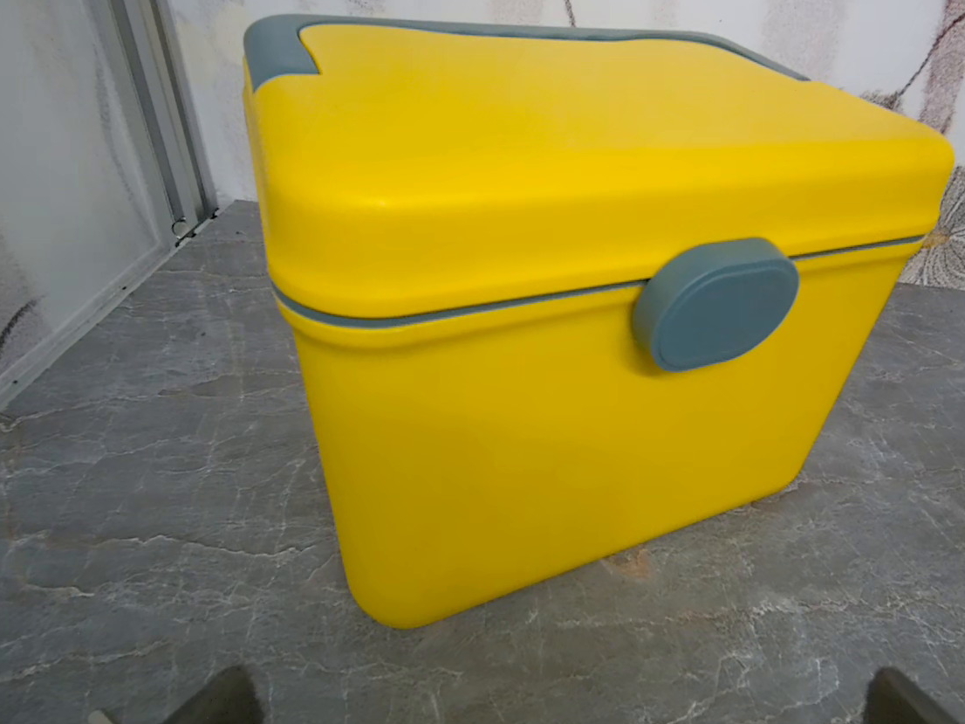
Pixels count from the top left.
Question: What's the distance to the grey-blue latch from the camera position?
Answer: 0.148m

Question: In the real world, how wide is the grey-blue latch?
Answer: 0.045m

